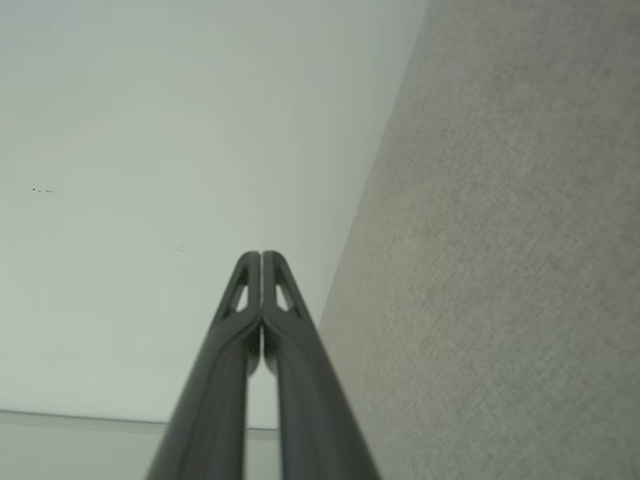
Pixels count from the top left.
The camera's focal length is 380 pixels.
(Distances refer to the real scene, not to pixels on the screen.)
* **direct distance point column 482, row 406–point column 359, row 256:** 22.5 cm.
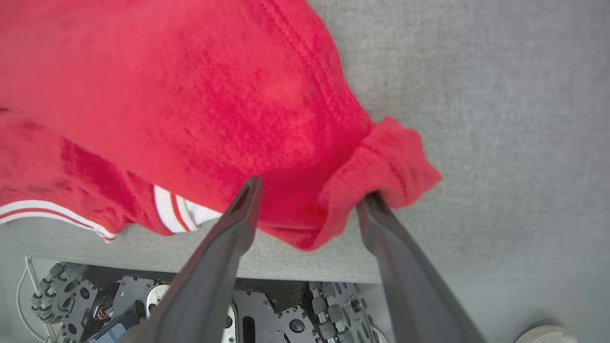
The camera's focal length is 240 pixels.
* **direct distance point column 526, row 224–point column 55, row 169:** 30.0 cm.
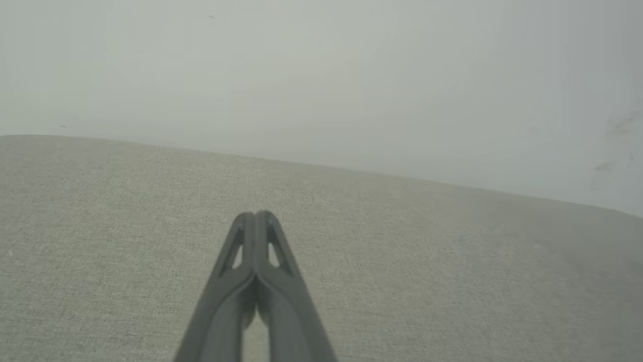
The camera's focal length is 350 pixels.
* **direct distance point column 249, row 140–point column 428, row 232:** 40.9 cm.
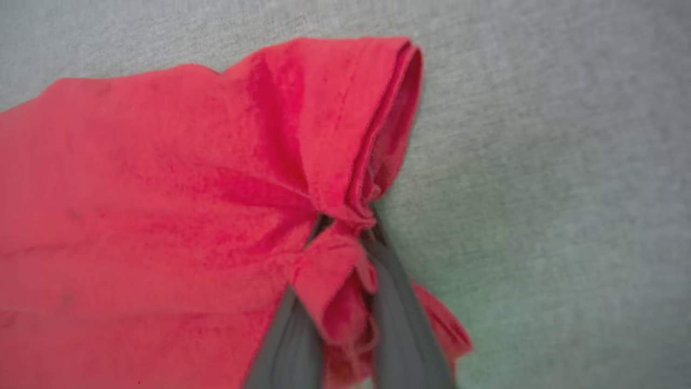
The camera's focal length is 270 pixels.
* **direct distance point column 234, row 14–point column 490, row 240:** 13.7 cm.
